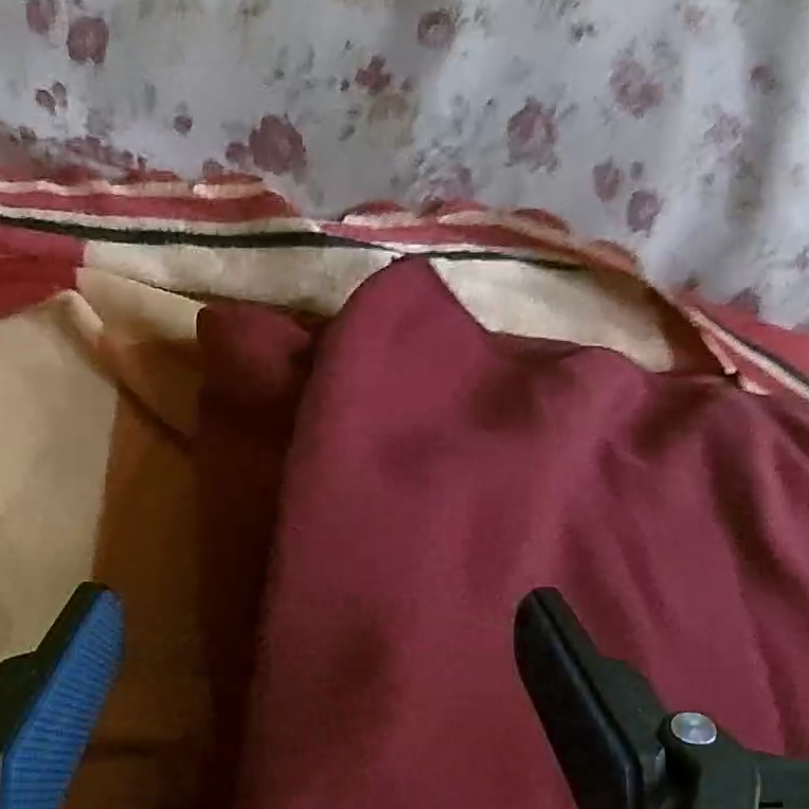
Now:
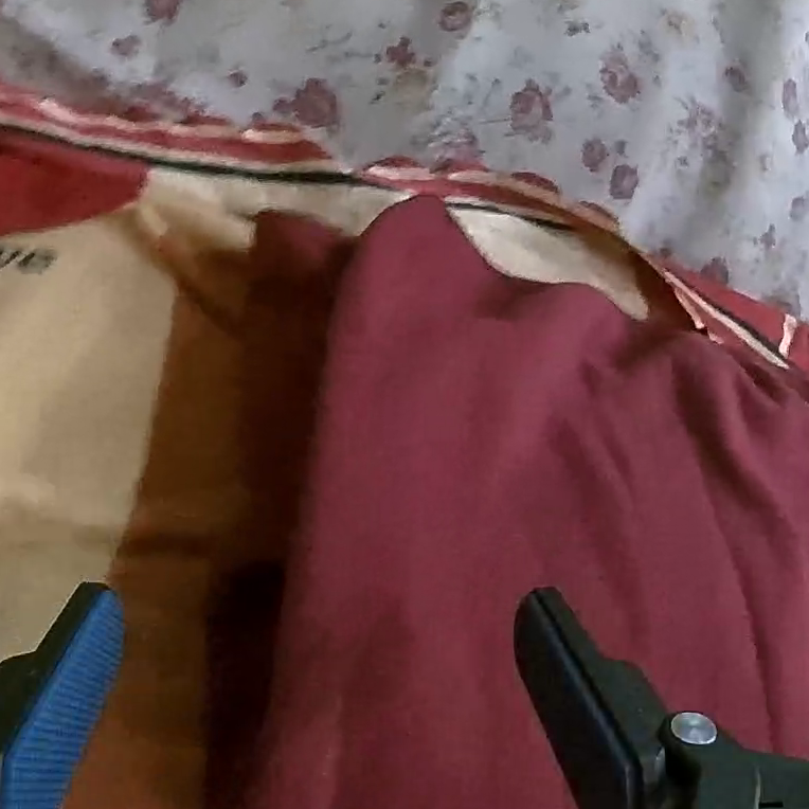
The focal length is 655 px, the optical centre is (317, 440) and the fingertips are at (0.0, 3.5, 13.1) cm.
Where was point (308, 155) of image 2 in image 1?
[270, 211]
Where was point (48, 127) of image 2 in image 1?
out of view
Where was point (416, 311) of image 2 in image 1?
[404, 385]
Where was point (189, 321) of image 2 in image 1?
[132, 439]
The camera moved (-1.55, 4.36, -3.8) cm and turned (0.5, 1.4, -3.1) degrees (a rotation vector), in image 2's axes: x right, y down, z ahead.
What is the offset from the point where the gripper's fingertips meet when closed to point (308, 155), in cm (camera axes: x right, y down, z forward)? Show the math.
Same point in image 1: (270, 211)
Lens distortion: too large to triangulate
Depth by eye ≈ 28.5 cm
Right of the camera ≈ -0.4 cm
Down from the camera ≈ -13.3 cm
Offset = (right, down, depth) - fingertips = (-0.4, -13.3, 28.5) - (0.0, 3.5, 13.1) = (-0.4, -16.8, 15.4) cm
Would closing now pinch that exact spot? no
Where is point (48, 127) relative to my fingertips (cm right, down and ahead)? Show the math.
Same point in image 1: out of view, so can't triangulate
Depth by eye ≈ 26.6 cm
Right of the camera ≈ -12.8 cm
Down from the camera ≈ -14.8 cm
Offset = (right, down, depth) - fingertips = (-12.8, -14.8, 26.6) - (0.0, 3.5, 13.1) = (-12.8, -18.3, 13.5) cm
Would closing now pinch that exact spot? no
